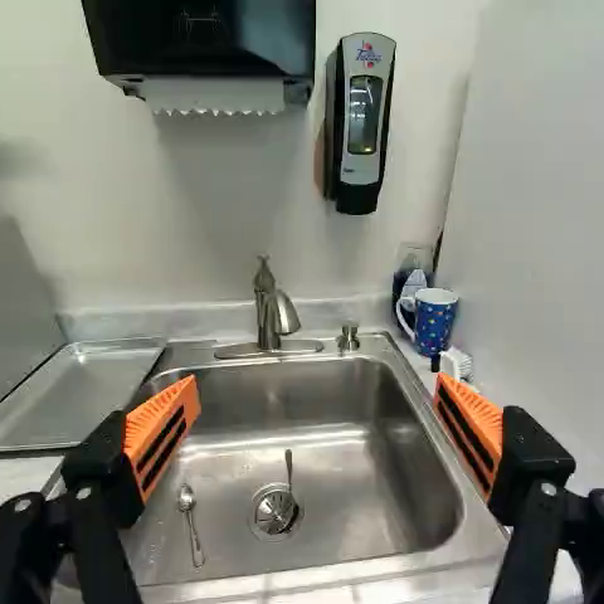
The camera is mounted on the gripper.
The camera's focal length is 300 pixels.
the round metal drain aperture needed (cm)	10
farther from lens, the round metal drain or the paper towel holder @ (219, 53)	round metal drain
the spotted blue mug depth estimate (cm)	63
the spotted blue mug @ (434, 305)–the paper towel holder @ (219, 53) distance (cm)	55
